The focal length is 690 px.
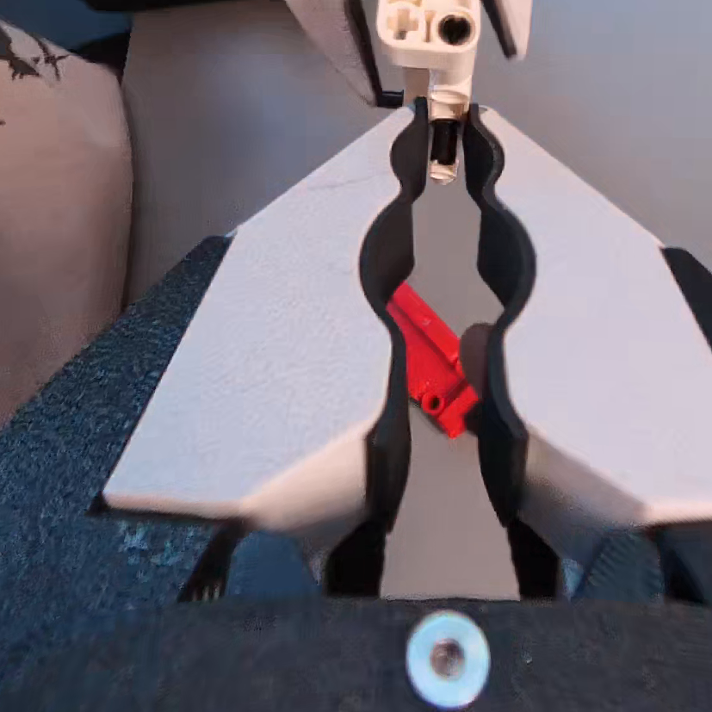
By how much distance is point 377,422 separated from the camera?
0.07 m

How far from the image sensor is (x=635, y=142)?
0.764 ft

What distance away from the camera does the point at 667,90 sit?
0.23 metres

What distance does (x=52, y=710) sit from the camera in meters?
0.06

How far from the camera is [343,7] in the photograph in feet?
0.45

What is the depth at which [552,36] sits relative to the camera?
0.25 m
